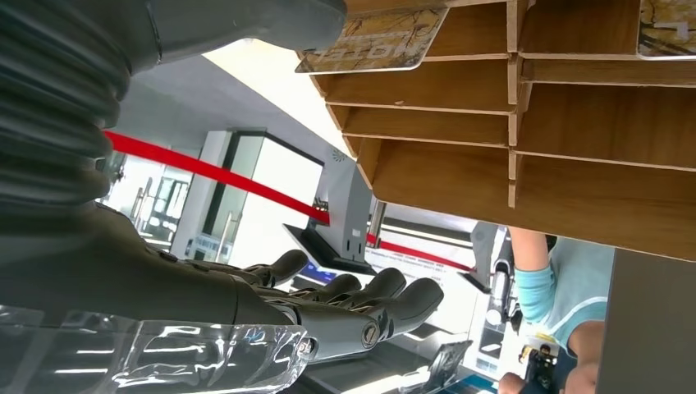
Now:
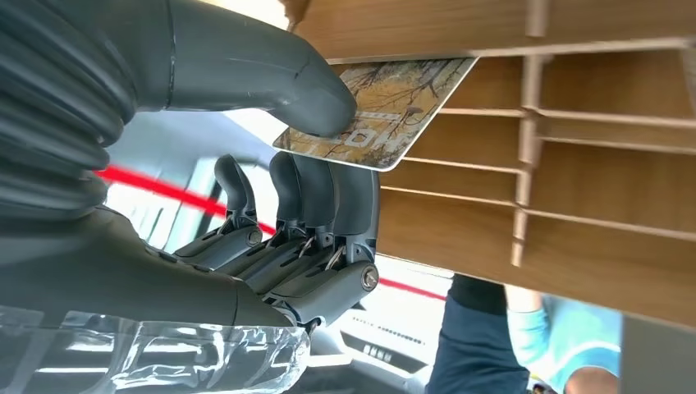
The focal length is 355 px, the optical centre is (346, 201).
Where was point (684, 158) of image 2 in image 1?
[663, 96]
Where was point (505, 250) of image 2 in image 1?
[503, 194]
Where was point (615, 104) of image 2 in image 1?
[589, 44]
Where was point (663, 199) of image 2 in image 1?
[641, 134]
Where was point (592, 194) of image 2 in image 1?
[577, 134]
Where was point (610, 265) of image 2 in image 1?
[598, 203]
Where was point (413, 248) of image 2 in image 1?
[418, 195]
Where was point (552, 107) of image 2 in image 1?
[534, 51]
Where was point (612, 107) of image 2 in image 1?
[586, 47]
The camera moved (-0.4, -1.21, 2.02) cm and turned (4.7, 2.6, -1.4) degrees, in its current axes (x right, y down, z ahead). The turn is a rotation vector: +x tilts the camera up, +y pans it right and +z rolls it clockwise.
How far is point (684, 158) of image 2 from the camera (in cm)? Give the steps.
Same point in image 1: (663, 96)
Lens distortion: small
Corrected for the turn = (663, 96) rotated by (-4.7, -2.6, 1.4) degrees = (632, 137)
Parallax in x = 632 - 684 = -52 px
Pixels from centre = 632 - 346 = 286 px
Depth = (focal length · move right - pixels from centre · move ahead) / parallax = (355 · (-0.4) - 286 · 2.02) / (-52) = (-142 - 577.72) / (-52) = -719.72 / (-52) = 13.8 cm
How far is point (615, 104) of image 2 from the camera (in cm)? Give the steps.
Same point in image 1: (589, 44)
Lens distortion: small
Corrected for the turn = (589, 44) rotated by (-4.7, -2.6, 1.4) degrees = (562, 87)
Parallax in x = 562 - 615 = -53 px
Pixels from centre = 562 - 346 = 216 px
Depth = (focal length · move right - pixels from centre · move ahead) / parallax = (355 · (-0.4) - 216 · 2.02) / (-53) = (-142 - 436.32) / (-53) = -578.32 / (-53) = 10.9 cm
